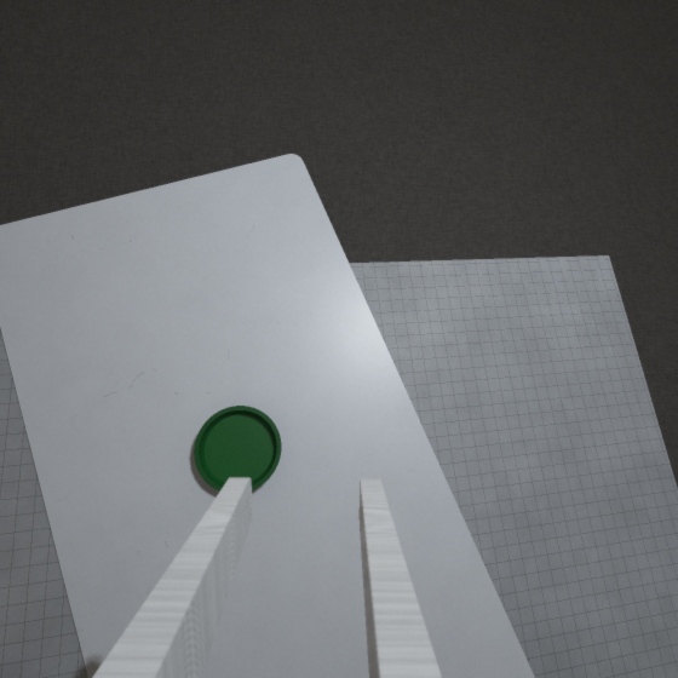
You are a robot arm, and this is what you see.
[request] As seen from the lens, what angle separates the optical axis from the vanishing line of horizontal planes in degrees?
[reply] Around 72 degrees
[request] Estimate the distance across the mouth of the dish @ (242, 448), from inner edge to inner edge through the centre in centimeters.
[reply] Around 6 cm
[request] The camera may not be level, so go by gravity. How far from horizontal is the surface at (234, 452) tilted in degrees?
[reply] Around 0 degrees
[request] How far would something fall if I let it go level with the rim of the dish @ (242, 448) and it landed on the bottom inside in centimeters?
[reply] Around 1 cm
